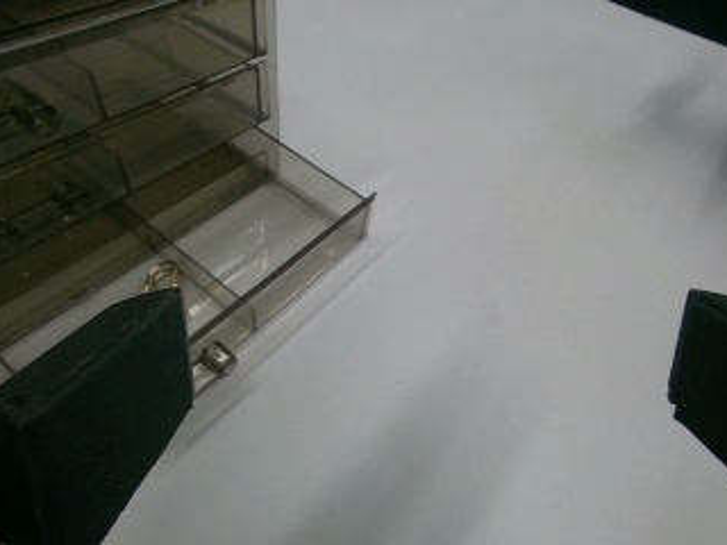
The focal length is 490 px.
Q1. How distant is the spot at pixel <3, 98> from the spot at pixel <185, 132> (inches)?
A1. 2.7 inches.

Q2. Need depth of the spot at pixel <464, 76> from the camera. Give it in inches.
A2. 14.6 inches.

Q3. How far away does the spot at pixel <185, 132> sit from the point where this was shot (inches)?
A3. 8.2 inches.

